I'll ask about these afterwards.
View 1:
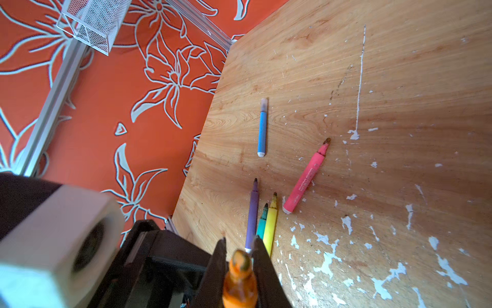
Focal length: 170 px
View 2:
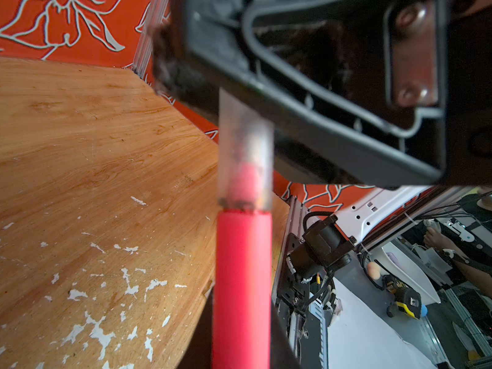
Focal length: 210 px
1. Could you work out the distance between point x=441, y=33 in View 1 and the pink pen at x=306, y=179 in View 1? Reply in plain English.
Looks like 0.216 metres.
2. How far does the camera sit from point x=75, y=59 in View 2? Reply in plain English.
Its depth is about 0.545 metres.
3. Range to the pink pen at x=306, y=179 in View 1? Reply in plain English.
It's roughly 0.255 metres from the lens.
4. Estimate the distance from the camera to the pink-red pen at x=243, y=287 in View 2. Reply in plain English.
Estimated at 0.055 metres.
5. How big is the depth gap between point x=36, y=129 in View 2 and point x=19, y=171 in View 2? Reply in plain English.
Looks like 0.057 metres.
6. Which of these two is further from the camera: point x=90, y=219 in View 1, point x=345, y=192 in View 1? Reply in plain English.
Probably point x=345, y=192 in View 1.
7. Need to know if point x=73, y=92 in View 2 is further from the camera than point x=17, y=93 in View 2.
yes
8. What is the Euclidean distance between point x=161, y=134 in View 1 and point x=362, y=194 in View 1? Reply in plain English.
~0.646 metres
